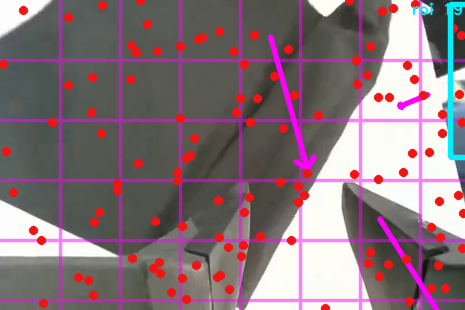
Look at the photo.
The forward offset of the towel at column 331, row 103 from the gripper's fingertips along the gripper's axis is 0.129 m.
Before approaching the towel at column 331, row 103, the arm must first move 0.037 m to the right and 0.012 m up.
